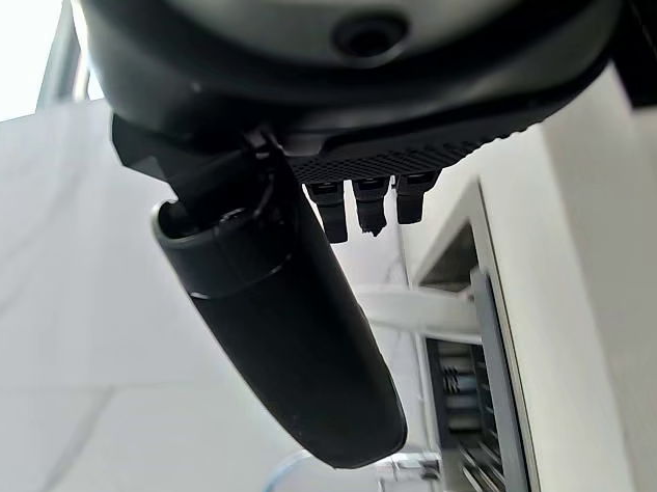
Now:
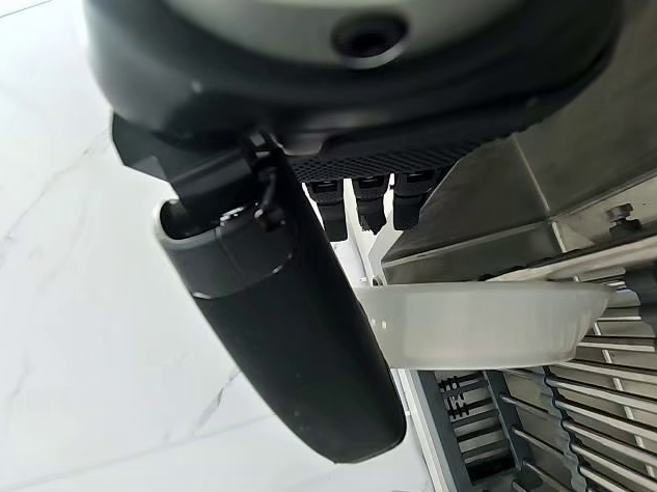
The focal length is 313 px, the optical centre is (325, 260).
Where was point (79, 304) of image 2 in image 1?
hidden
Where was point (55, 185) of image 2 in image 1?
hidden
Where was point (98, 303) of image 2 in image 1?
hidden
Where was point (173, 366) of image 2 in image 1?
hidden
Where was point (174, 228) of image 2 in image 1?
on the gripper
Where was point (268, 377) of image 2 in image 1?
on the gripper
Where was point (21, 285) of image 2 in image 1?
hidden
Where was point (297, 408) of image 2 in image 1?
on the gripper
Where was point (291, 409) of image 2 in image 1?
on the gripper
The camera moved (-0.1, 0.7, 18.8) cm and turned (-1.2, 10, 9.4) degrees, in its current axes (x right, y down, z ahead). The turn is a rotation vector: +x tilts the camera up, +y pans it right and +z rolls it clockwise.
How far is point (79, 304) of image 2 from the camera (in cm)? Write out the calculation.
In image 1: hidden, so can't triangulate
Depth by eye ≈ 48.8 cm
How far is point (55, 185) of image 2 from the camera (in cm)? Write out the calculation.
In image 1: hidden, so can't triangulate
Depth by eye ≈ 52.3 cm
